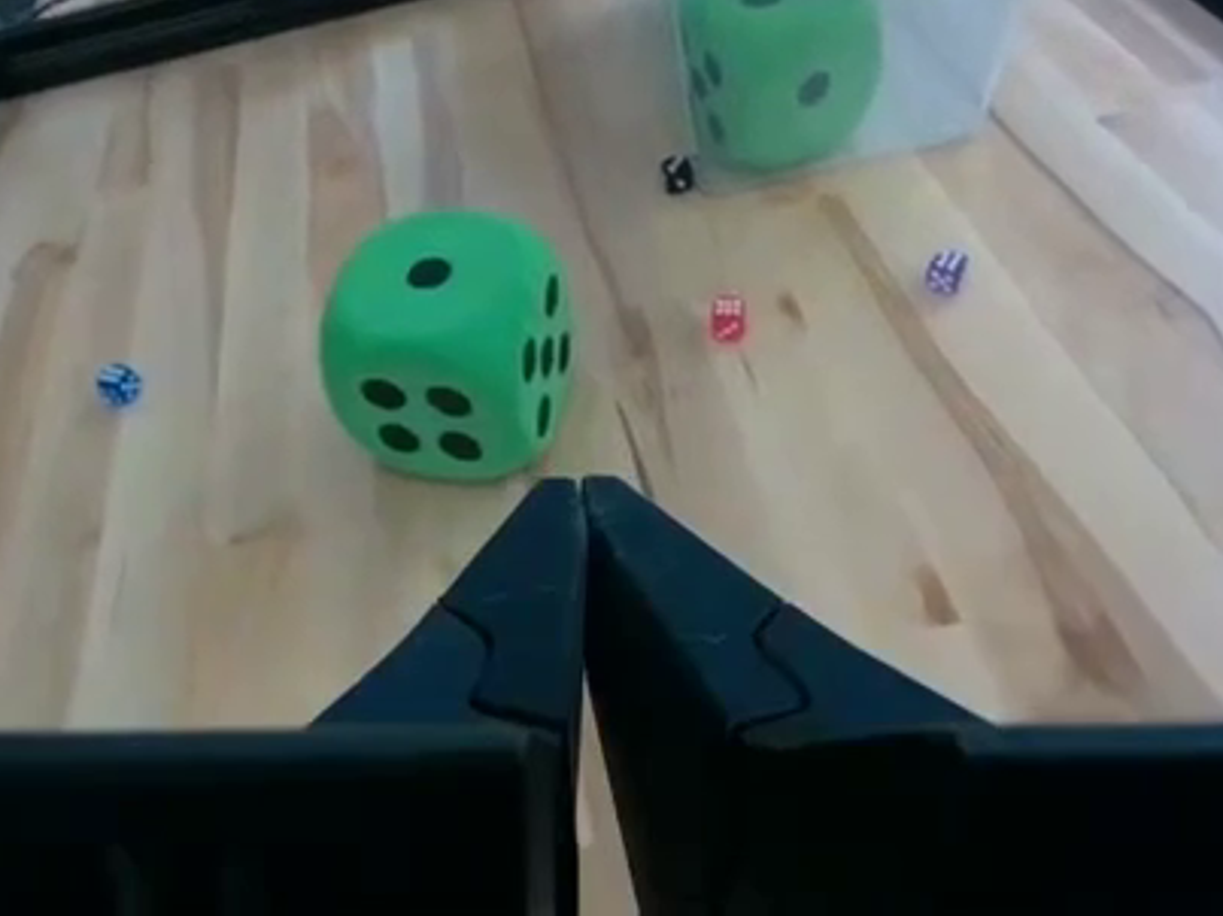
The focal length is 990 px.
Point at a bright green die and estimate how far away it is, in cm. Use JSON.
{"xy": [450, 313], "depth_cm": 34.8}
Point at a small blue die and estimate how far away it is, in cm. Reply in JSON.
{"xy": [119, 383], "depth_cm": 46.0}
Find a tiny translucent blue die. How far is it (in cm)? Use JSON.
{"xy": [948, 265], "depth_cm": 41.3}
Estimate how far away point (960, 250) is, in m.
0.42
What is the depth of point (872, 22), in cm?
42.6
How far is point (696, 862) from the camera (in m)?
0.07
